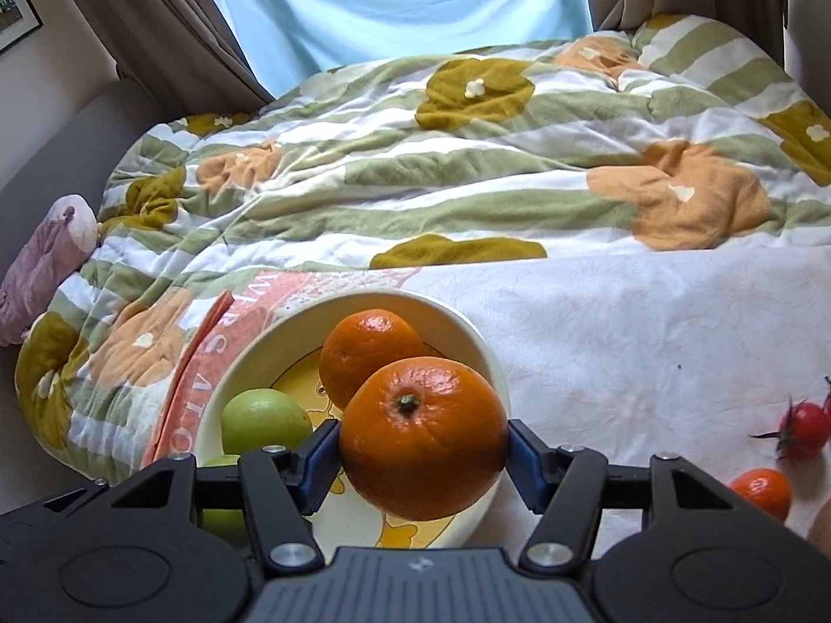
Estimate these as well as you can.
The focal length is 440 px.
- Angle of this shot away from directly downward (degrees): 44
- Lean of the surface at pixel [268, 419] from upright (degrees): 57
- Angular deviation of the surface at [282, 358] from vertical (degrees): 29
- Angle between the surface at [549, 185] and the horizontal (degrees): 2
